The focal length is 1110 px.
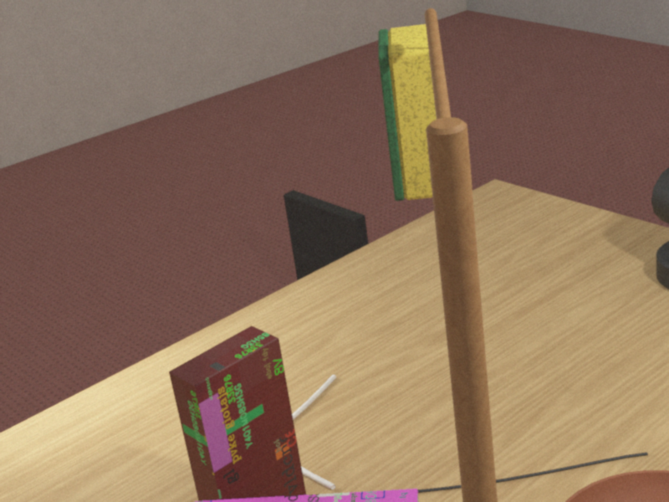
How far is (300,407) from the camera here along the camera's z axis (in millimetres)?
1158

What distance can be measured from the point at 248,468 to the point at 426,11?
18.45 inches

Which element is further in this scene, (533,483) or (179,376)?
(533,483)

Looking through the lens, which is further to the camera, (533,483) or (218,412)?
(533,483)

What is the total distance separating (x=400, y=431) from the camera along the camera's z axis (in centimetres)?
110.7

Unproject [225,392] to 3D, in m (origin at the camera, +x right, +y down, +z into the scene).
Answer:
(-0.090, 0.117, 0.913)

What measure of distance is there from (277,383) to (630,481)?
311 millimetres

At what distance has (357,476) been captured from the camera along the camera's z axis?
41.41 inches

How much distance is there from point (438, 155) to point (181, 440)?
73.6 cm

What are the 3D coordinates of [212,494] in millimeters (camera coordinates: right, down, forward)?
(-104, 208, 945)

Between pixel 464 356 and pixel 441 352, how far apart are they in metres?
0.715

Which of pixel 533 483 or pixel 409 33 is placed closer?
pixel 409 33

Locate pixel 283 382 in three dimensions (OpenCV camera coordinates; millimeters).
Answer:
(-44, 114, 957)

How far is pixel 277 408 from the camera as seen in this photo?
0.960m

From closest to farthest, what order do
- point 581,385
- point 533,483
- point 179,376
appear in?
1. point 179,376
2. point 533,483
3. point 581,385

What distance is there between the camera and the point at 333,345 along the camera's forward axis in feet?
4.172

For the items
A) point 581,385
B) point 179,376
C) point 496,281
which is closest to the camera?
point 179,376

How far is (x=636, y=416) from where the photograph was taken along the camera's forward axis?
1.079 meters

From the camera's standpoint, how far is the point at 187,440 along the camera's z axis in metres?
0.940

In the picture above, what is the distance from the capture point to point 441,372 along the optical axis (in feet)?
3.913

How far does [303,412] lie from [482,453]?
0.629 m

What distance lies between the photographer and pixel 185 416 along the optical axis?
92.5 cm

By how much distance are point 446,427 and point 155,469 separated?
0.965 ft
